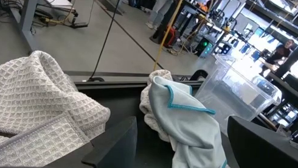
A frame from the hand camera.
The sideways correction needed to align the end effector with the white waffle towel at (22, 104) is 17.0 centimeters left.
